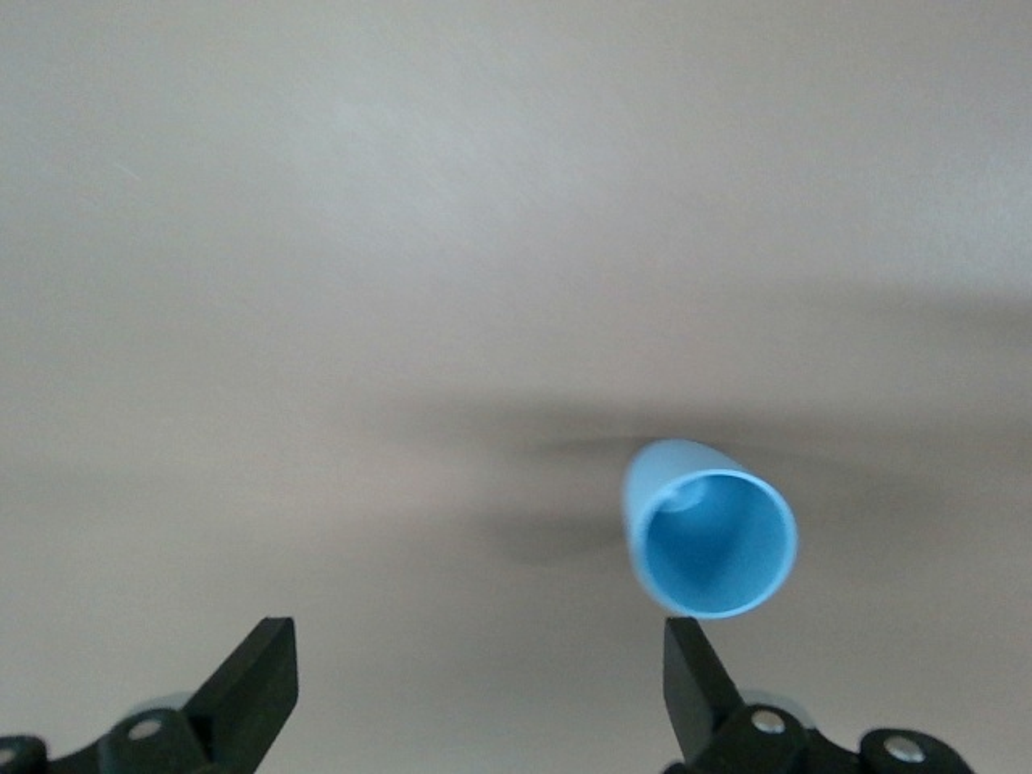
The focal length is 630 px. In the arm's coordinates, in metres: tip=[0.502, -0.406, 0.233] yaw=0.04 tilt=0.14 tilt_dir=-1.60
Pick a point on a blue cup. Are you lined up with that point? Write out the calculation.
Blue cup: at (711, 542)
Where the gripper would land: (507, 406)
Error right in the picture ≈ 0.118 m
Error up in the picture ≈ -0.072 m
Picture right, in the arm's axes = (cos(yaw), sin(yaw)) = (cos(0.04), sin(0.04)) = (0.999, 0.040)
Picture up, in the arm's axes = (-sin(yaw), cos(yaw)) = (-0.040, 0.999)
Move = error right * picture right + error up * picture up = 0.118 * (0.999, 0.040) + (-0.072) * (-0.040, 0.999) = (0.121, -0.067) m
New position = tip + move = (0.502, -0.406) + (0.121, -0.067) = (0.623, -0.473) m
Length of the move = sqrt(0.121^2 + (-0.067)^2) = 0.138 m
Lined up (within 0.02 m)? 0.138 >= 0.02, so no
